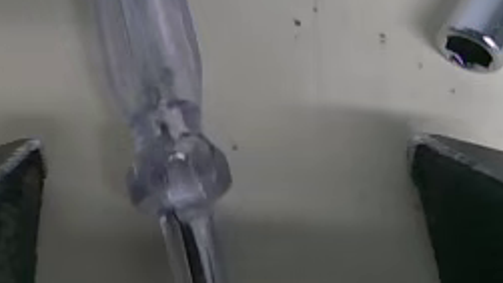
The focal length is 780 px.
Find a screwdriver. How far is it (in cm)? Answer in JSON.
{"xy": [179, 177], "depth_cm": 9.3}
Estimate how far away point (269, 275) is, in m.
0.098
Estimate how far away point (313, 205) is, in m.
0.102
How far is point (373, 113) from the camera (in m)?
0.107
